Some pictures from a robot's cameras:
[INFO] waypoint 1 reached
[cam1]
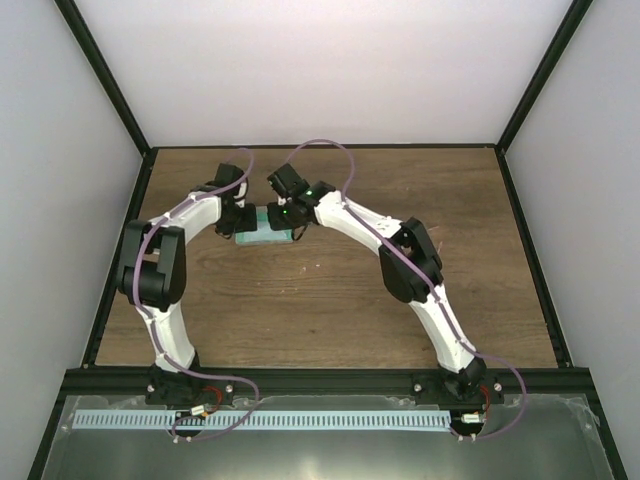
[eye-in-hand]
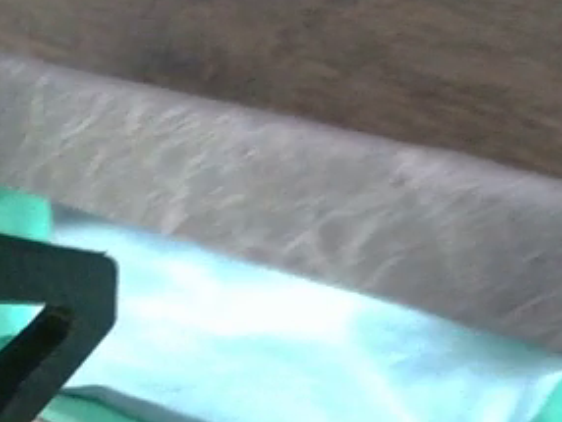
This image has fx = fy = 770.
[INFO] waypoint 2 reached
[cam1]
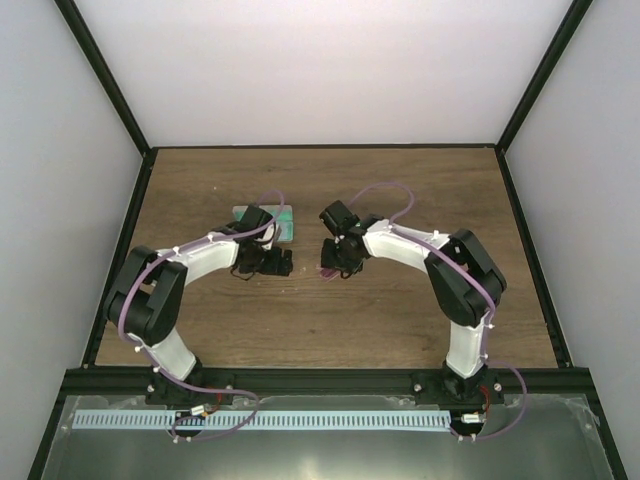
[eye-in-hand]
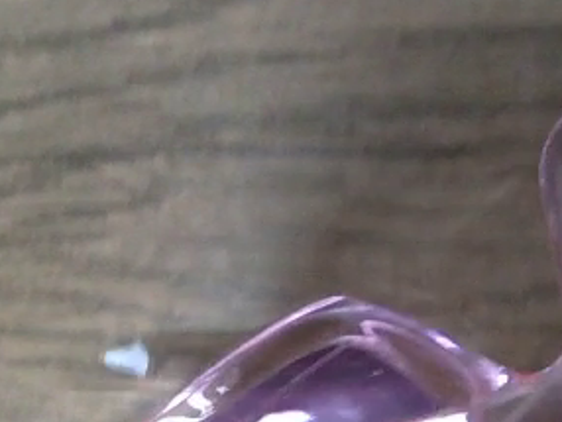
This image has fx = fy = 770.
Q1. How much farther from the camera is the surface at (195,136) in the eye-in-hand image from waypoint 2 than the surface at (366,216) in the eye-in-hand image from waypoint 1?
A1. 2.5 centimeters.

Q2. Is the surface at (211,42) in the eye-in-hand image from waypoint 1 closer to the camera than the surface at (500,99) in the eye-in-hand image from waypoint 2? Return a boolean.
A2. False

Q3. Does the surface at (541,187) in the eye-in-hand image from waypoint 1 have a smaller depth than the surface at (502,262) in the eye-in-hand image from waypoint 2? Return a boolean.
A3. True

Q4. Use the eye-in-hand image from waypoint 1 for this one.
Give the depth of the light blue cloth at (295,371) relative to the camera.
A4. 17.0 centimeters.

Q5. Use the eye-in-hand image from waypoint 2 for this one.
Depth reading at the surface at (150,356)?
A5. 12.2 centimeters.

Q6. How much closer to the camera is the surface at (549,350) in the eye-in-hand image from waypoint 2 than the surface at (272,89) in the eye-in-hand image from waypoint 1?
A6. 8.4 centimeters.

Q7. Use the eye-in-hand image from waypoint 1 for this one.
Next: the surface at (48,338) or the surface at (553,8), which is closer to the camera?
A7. The surface at (48,338).

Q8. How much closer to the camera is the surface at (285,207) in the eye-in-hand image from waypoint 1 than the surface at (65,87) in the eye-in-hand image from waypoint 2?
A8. 2.7 centimeters.

